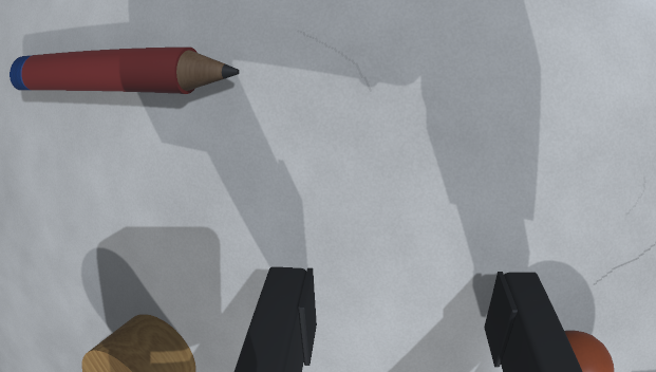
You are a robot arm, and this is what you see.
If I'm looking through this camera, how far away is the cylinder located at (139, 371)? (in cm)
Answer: 13.0cm
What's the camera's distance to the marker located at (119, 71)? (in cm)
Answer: 12.0cm
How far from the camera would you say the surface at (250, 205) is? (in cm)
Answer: 13.3cm
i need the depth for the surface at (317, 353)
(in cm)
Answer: 14.0cm
